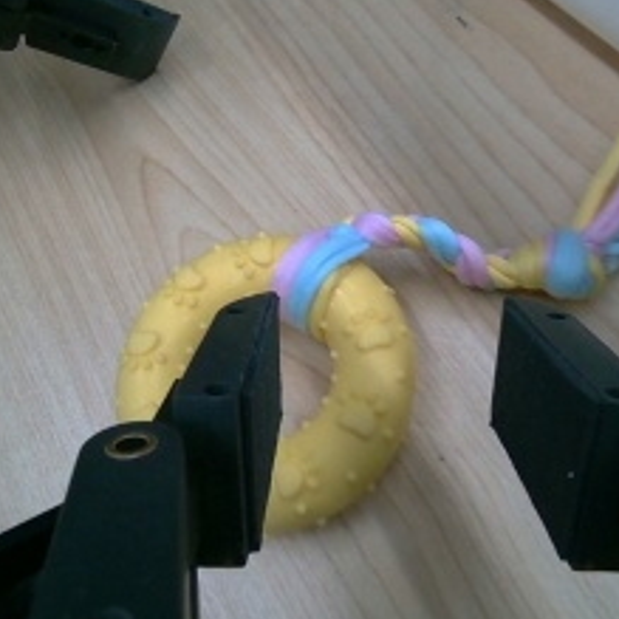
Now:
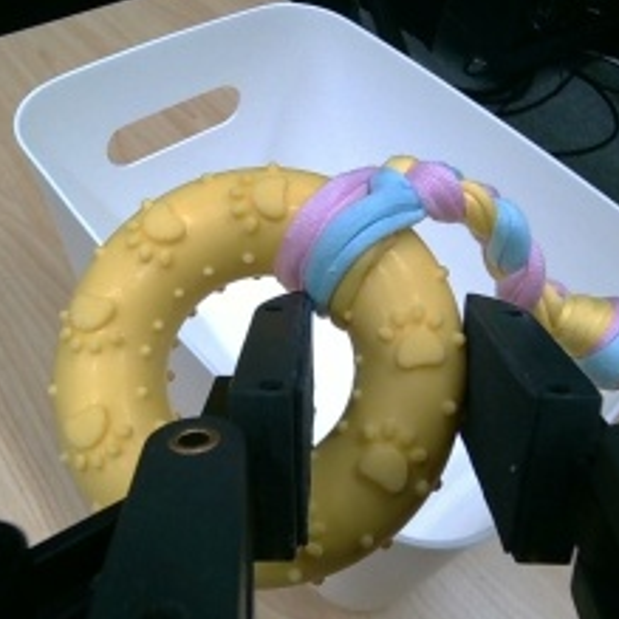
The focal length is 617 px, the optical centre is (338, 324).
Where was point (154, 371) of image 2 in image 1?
moved
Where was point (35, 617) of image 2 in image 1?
on the gripper
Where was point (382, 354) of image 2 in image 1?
moved
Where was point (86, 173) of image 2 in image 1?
out of view
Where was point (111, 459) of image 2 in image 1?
moved
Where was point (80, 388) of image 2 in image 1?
moved
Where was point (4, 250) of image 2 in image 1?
out of view
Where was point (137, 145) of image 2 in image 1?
out of view
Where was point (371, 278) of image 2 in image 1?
moved
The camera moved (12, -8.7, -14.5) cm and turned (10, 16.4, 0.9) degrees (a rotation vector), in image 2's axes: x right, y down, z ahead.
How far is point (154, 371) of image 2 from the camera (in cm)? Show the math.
Match in image 1: it moved, so can't triangulate
Depth by eye ≈ 10.6 cm
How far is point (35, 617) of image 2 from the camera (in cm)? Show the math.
Match in image 1: it moves with the camera, so can't triangulate
Depth by eye ≈ 6.1 cm
